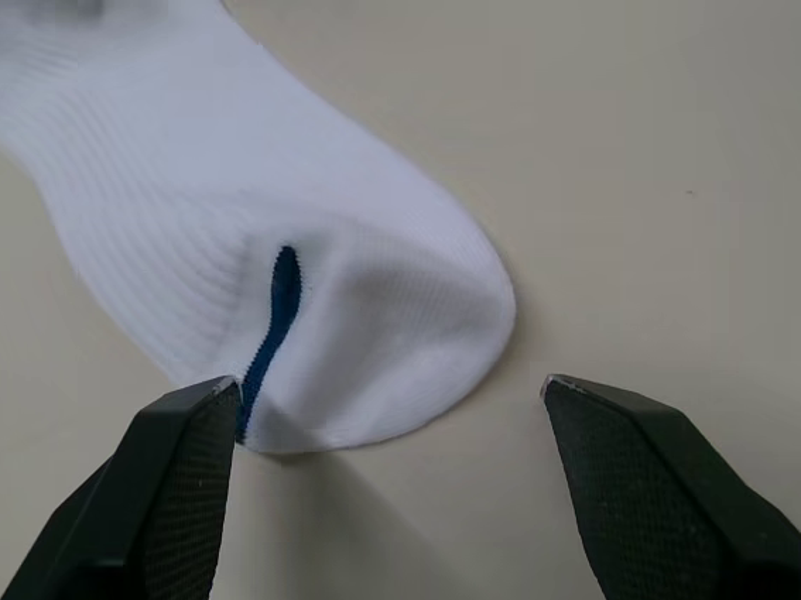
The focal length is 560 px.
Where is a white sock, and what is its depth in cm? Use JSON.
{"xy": [410, 314], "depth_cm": 11.0}
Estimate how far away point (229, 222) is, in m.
0.126
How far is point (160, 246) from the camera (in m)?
0.137
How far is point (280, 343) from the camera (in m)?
0.113
